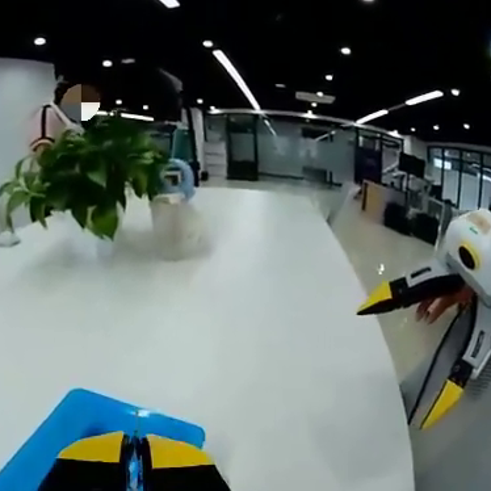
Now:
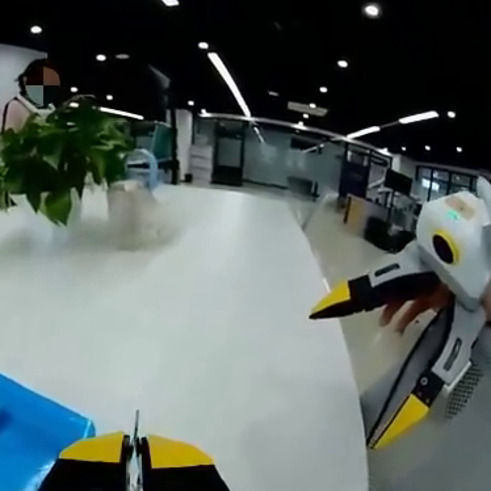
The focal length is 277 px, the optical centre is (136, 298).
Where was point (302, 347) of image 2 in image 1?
[345, 342]
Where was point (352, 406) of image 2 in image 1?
[393, 393]
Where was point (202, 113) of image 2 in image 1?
[212, 110]
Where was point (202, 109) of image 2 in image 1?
[212, 106]
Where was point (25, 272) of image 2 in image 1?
[77, 287]
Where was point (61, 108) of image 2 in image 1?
[95, 123]
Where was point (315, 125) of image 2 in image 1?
[324, 113]
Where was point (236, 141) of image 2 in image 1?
[248, 135]
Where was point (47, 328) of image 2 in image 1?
[116, 342]
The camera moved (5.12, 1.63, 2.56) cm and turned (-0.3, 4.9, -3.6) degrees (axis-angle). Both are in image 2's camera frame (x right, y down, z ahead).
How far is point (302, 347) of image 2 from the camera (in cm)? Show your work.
In image 1: (345, 342)
Lens distortion: too large to triangulate
Estimated depth ≈ 30.0 cm
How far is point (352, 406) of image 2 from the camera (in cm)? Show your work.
In image 1: (393, 393)
Lens distortion: too large to triangulate
Estimated depth ≈ 21.0 cm
